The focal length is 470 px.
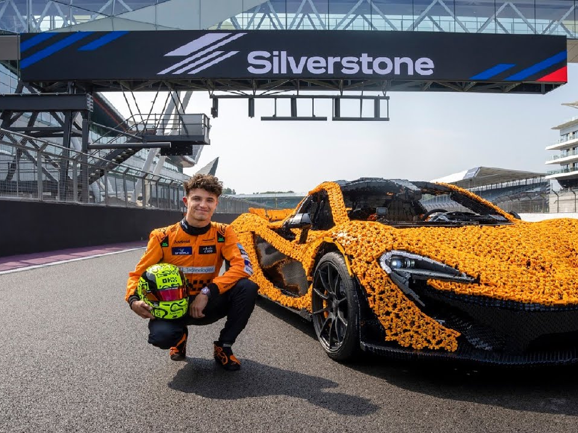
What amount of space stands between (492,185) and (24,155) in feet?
31.4

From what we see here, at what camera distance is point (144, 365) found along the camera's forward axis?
282 cm

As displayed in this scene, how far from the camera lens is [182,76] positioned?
16.1 metres

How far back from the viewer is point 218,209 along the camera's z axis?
1128 inches

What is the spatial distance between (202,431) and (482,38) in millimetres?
16414

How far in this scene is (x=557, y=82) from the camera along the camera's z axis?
15109mm

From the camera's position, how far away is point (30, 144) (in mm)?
10649

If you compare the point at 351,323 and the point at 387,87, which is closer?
the point at 351,323

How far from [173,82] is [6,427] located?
1627 cm

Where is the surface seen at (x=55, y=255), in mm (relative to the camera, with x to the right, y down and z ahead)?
(-4833, 806, 10130)

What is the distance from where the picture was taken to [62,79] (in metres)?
16.4

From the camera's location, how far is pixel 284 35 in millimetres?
15540

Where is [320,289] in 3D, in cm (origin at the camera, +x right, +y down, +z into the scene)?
(21, 47, 303)

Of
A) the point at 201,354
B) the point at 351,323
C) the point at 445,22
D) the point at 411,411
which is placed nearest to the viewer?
the point at 411,411

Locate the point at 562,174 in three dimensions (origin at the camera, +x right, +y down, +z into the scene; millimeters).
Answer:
(8760, -1339, 14616)

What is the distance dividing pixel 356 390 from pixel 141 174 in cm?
1617

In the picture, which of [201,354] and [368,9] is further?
[368,9]

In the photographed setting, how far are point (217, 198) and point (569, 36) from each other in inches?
688

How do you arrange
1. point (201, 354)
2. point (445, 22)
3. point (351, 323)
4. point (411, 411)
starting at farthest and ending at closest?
point (445, 22), point (201, 354), point (351, 323), point (411, 411)

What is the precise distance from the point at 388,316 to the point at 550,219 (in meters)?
1.70

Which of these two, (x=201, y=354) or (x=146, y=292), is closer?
(x=146, y=292)

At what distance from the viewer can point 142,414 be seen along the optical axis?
2087mm

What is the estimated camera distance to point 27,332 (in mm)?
3675
